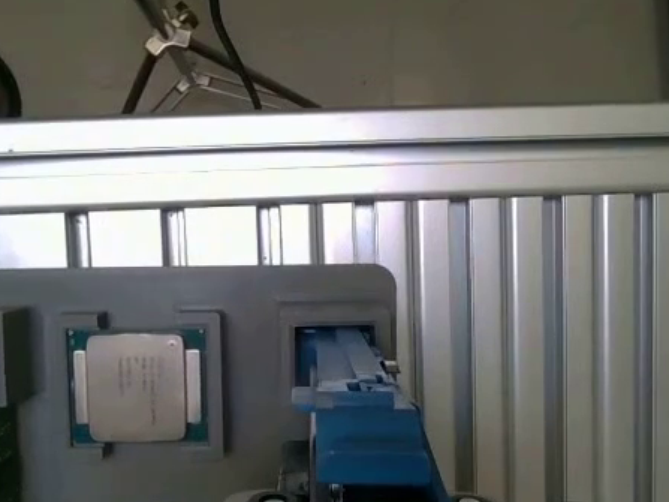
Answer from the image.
[request] For my lab report, what is the width of the silver processor chip?
(A) 274 millimeters
(B) 38 millimeters
(C) 142 millimeters
(D) 74 millimeters
[reply] (B) 38 millimeters
[request] Camera distance of the silver processor chip?
(A) 228 millimeters
(B) 400 millimeters
[reply] (A) 228 millimeters
